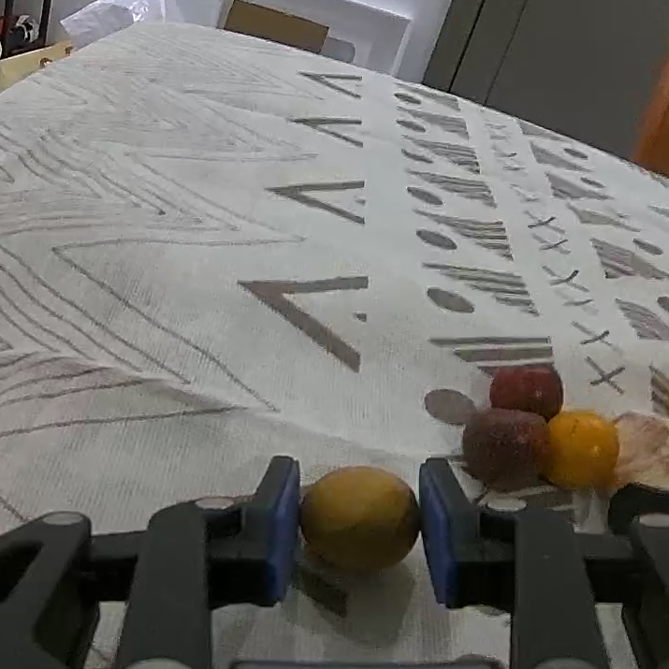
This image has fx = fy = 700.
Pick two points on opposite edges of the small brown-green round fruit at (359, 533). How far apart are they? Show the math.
Actual span ≈ 2.2 cm
Edges: (359, 466), (359, 571)
Apparent span = 571 − 466 = 105 px
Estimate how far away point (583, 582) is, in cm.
7.9
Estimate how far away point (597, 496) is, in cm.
19.7
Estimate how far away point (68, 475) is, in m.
0.15
